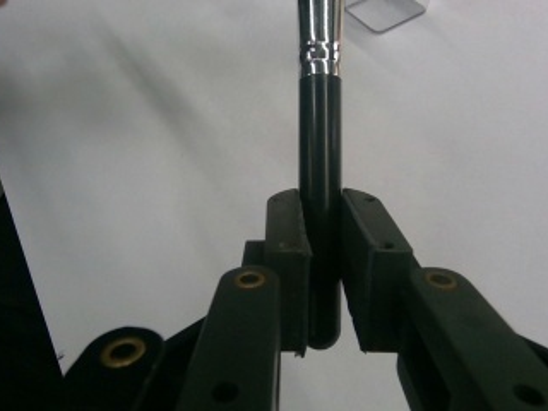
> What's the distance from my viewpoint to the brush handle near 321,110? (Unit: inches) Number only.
3.4
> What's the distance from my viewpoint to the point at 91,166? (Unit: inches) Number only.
9.7
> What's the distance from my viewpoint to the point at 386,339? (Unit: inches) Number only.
3.0
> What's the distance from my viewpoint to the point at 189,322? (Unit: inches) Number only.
7.6
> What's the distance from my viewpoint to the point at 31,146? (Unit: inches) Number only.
10.2
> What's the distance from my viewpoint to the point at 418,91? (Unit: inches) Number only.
10.5
